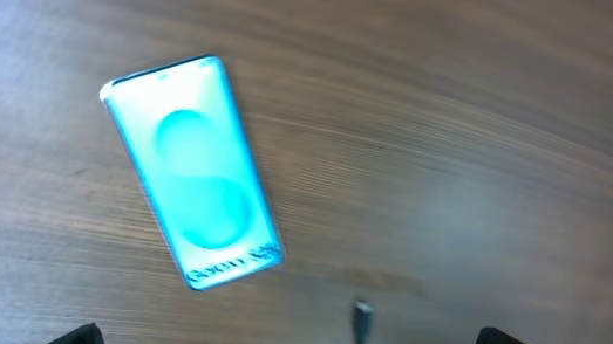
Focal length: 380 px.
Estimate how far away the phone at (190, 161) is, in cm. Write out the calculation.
Real size ≈ 14.6 cm
Edges: (157, 68), (232, 279)
Size in pixels = √((232 − 157)² + (279 − 68)²) = 224 px
Distance = focal length × real size ÷ size in pixels = 380 × 14.6 ÷ 224 = 24.8 cm
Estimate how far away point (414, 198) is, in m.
0.29
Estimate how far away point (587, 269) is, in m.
0.36
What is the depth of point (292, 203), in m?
0.27
